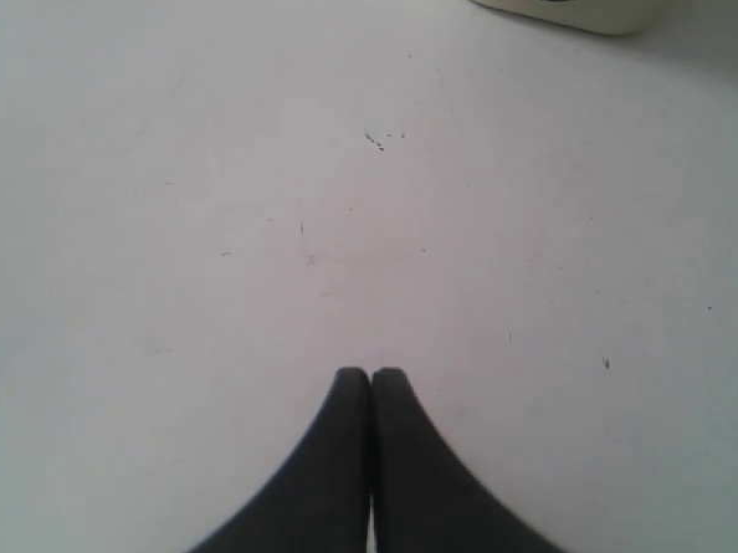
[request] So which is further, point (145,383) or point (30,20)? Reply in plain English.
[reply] Of the two, point (145,383) and point (30,20), the farther is point (30,20).
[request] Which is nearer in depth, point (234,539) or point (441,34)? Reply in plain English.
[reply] Out of point (234,539) and point (441,34), closest to the camera is point (234,539).
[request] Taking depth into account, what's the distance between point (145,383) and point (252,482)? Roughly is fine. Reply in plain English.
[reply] The actual distance between point (145,383) and point (252,482) is close to 5 centimetres.
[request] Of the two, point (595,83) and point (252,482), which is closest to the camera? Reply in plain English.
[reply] Checking point (595,83) against point (252,482), the one with less depth is point (252,482).
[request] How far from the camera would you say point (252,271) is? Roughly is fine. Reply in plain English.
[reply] The range from the camera to point (252,271) is 25 centimetres.
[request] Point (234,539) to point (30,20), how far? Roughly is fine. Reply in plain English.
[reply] Point (30,20) lies at a distance from point (234,539) of about 34 centimetres.
